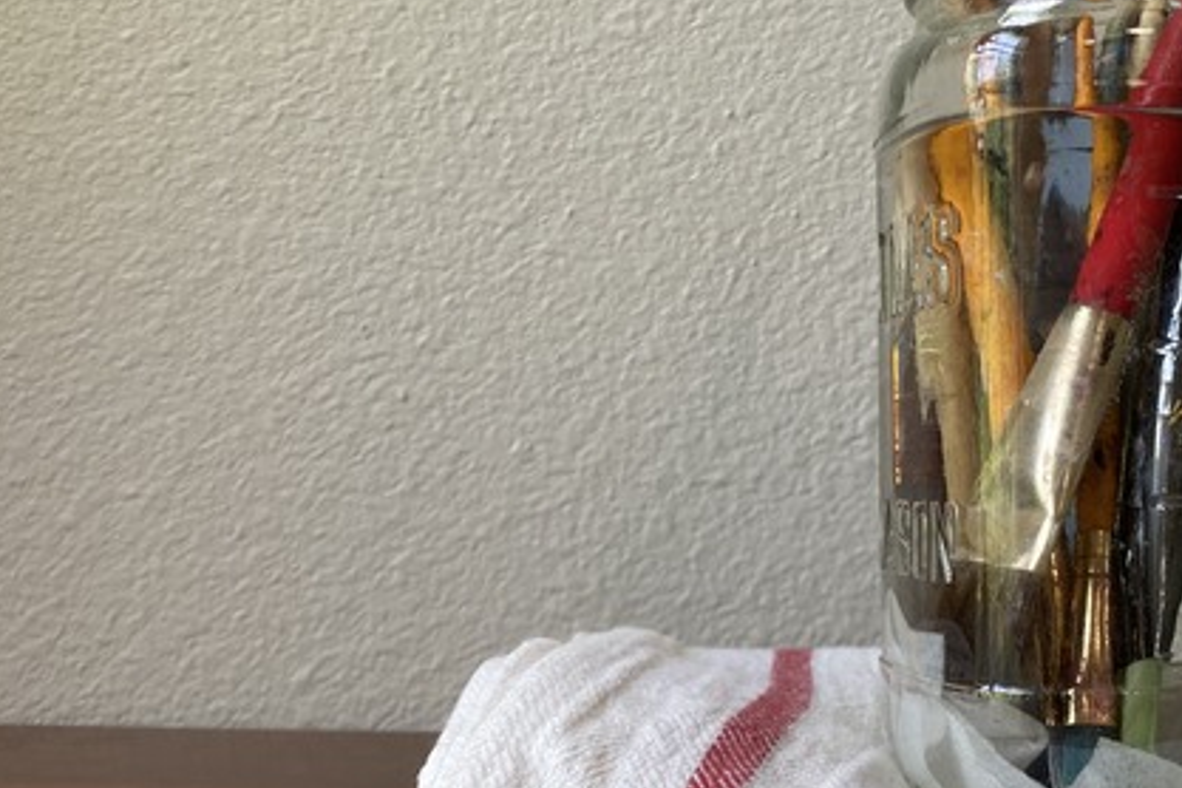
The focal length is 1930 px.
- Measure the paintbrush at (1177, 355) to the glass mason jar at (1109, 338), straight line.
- 1.4cm.
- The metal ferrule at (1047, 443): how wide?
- 1.4cm.
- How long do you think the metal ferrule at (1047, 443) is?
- 4.7cm.
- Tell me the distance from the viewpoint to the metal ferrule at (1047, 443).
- 32.4cm.
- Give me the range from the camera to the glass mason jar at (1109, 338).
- 32.5cm.
